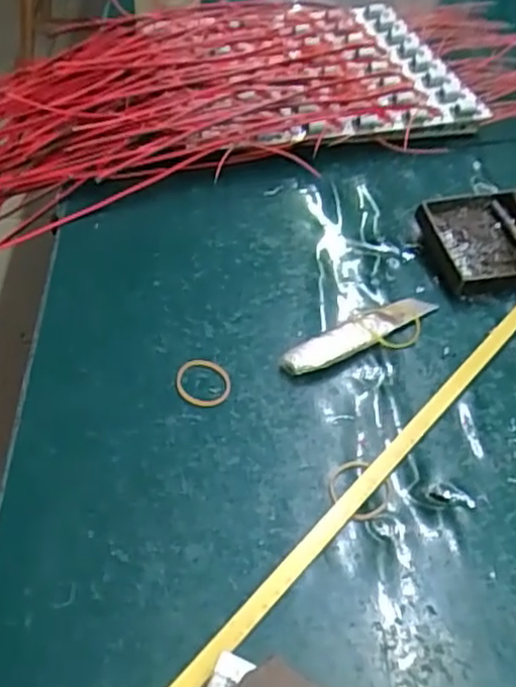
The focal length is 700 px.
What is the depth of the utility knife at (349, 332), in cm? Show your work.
Edges: (284, 371), (421, 301)
Physical size parallel to the image plane ≈ 8.9 cm
Size in the image = √((421 - 284)² + (371 - 301)²) = 154 px
Distance = focal length × physical size / size in the image = 700 × 8.9 / 154 = 40.5 cm
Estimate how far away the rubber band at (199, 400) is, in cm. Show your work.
Edges: (175, 383), (231, 383)
Physical size parallel to the image plane ≈ 3.1 cm
Size in the image = 231 - 175 = 56 px
Distance = focal length × physical size / size in the image = 700 × 3.1 / 56 = 38.8 cm
